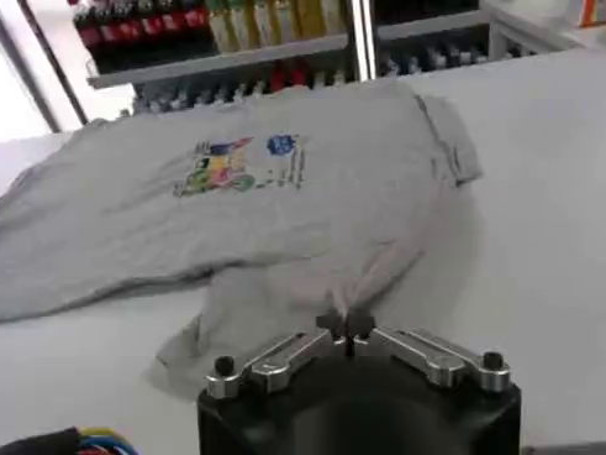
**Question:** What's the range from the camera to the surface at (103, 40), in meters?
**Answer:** About 1.390 m.

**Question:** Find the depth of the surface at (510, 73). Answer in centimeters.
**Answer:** About 59.2 cm.

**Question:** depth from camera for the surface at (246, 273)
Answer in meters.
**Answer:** About 0.327 m.

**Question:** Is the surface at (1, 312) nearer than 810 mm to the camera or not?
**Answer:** Yes.

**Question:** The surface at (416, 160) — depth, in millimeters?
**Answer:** About 432 mm.

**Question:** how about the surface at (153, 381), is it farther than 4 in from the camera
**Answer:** Yes.

